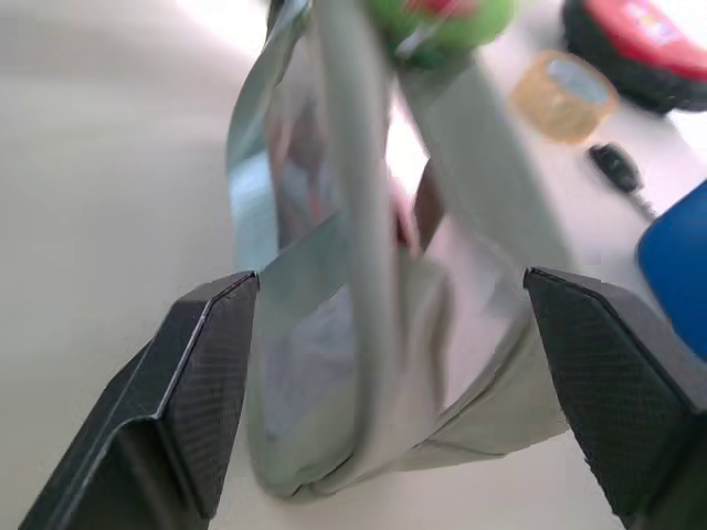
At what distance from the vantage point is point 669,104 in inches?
24.27

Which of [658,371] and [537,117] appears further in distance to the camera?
[537,117]

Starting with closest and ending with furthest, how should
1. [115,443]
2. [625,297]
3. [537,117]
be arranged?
[115,443] → [625,297] → [537,117]

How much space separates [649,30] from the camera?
59.4 cm

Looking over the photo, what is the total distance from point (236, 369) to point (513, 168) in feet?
0.393

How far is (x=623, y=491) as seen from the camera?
0.068 metres

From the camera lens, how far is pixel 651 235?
1.334ft

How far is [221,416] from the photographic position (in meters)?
0.074

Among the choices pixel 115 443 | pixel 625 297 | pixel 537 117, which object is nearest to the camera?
pixel 115 443

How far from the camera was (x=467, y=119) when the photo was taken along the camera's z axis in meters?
0.166

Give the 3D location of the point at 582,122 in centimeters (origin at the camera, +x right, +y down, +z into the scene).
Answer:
(26.3, -16.0, 48.7)

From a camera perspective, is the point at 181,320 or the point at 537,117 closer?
the point at 181,320

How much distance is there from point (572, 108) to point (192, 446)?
20.78 inches

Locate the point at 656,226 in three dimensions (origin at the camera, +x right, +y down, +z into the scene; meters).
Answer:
(0.286, -0.035, 0.403)

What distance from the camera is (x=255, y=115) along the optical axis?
0.764 feet

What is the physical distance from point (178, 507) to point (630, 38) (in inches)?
27.99

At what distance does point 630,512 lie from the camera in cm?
6.8

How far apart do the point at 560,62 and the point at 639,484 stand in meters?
0.548

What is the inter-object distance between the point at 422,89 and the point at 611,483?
0.148 meters

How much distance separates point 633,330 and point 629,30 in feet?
2.235

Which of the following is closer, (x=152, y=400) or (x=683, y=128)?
(x=152, y=400)

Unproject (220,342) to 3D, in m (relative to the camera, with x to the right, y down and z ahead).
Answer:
(-0.022, 0.013, 0.075)

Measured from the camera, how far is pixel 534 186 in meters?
0.149
